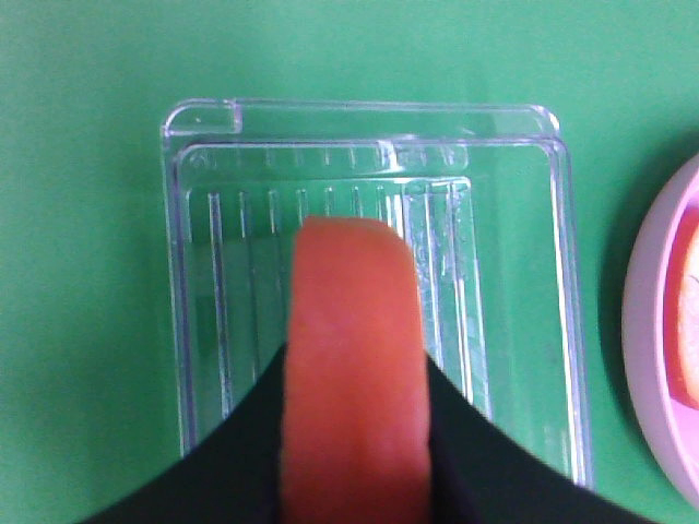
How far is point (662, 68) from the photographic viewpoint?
28.2 centimetres

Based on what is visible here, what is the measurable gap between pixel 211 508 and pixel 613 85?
27.5 cm

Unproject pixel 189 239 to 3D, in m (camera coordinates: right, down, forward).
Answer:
(-0.057, 0.001, 0.194)

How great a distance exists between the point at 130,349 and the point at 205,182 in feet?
0.21

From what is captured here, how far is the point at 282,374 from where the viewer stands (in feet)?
0.32

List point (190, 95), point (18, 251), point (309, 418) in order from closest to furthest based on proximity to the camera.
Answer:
1. point (309, 418)
2. point (18, 251)
3. point (190, 95)

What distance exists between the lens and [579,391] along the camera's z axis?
253 millimetres

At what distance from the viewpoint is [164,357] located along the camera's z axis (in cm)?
18.9

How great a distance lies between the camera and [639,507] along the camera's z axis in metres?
0.26

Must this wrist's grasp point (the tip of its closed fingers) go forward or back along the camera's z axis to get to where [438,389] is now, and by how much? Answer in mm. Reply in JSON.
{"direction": "back", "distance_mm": 27}

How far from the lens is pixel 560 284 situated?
0.827 feet

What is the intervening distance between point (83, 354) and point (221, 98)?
101 mm

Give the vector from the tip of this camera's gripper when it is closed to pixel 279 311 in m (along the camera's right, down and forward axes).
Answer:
(-0.026, -0.004, 0.084)

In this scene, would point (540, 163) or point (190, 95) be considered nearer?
point (190, 95)

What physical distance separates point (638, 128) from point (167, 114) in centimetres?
22.6

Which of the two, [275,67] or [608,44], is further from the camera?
[608,44]

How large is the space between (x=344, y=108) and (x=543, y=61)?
105 millimetres

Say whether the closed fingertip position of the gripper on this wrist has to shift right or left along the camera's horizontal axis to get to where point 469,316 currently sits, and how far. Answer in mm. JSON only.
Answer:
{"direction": "right", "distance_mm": 53}

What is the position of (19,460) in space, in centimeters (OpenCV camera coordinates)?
(-10.4, 7.0, 17.2)

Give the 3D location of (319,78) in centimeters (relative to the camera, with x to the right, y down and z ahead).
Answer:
(-1.1, -6.4, 21.5)

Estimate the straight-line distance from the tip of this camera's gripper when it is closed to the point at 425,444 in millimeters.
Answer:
45

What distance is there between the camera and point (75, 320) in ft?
0.59

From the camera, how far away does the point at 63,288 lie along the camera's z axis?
17.8 centimetres

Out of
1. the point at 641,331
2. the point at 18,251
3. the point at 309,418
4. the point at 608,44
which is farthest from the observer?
the point at 608,44

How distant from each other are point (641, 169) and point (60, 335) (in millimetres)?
268

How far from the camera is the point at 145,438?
0.18m

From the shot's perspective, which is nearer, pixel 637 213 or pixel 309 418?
pixel 309 418
